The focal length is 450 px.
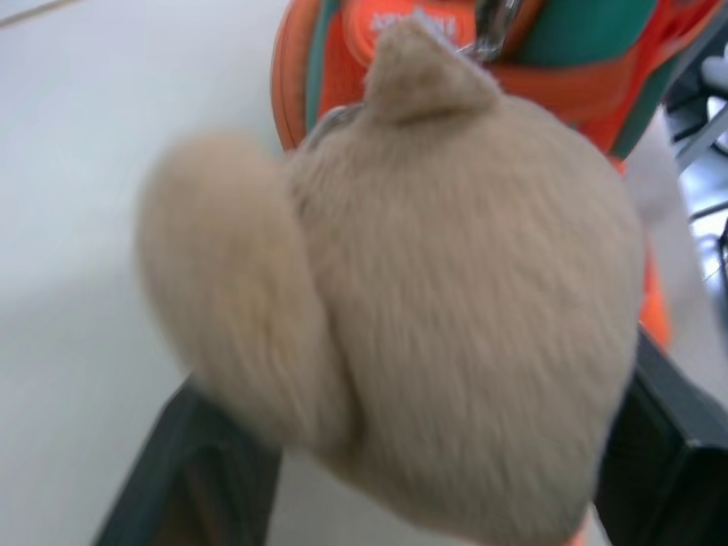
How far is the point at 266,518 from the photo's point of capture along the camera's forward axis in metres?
0.072

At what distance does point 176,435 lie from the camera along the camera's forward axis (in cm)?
6.0

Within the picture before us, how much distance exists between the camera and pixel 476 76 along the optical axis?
6.2 centimetres

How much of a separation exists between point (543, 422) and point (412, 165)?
38mm

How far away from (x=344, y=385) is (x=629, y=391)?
0.040m

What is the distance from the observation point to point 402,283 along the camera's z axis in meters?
0.058

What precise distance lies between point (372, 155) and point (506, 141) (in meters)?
0.019

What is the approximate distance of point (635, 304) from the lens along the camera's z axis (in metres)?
0.060

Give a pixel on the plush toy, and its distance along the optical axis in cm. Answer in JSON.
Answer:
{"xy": [454, 307], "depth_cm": 5.6}

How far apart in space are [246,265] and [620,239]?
0.165 ft

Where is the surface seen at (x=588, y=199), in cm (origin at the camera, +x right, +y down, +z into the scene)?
(3.1, -1.0, 6.1)

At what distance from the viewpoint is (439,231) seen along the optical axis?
0.060 meters

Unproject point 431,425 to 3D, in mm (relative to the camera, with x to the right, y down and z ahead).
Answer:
(8, 19, 56)

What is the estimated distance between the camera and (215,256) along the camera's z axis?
5.6 centimetres

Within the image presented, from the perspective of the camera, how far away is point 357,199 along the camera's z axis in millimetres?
63
